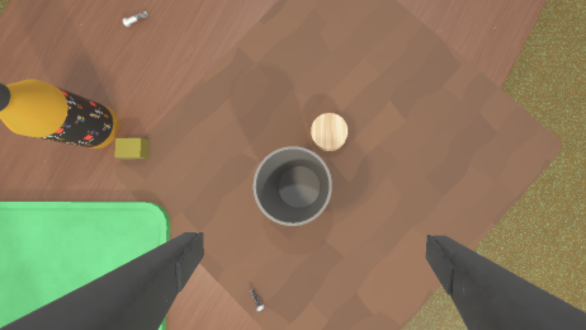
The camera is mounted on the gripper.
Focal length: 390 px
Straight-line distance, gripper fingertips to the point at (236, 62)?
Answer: About 43.6 centimetres
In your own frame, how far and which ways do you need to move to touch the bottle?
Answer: Left: 28.6 centimetres, then up: 3.1 centimetres, then forward: 26.4 centimetres
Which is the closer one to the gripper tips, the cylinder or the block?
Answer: The cylinder
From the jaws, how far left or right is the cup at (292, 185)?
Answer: Left: 3.2 centimetres
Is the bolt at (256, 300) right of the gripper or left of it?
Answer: Left
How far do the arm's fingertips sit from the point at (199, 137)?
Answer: About 41.6 centimetres
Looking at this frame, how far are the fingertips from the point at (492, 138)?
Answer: About 43.8 centimetres
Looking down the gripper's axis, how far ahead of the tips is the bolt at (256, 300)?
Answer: About 31.2 centimetres
